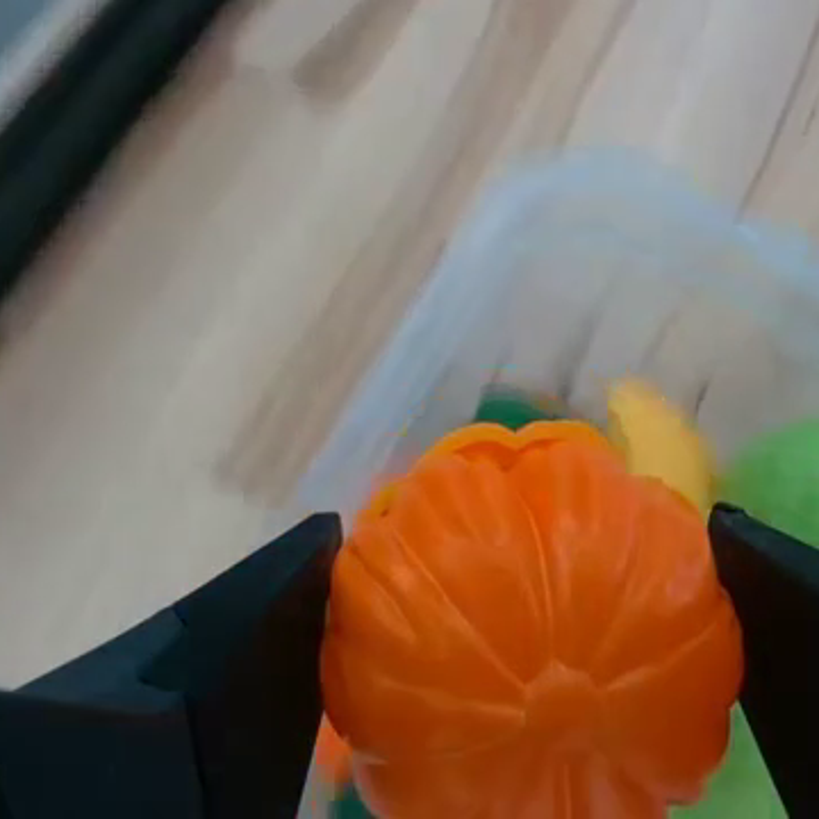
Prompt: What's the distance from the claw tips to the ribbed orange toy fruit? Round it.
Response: 3 cm

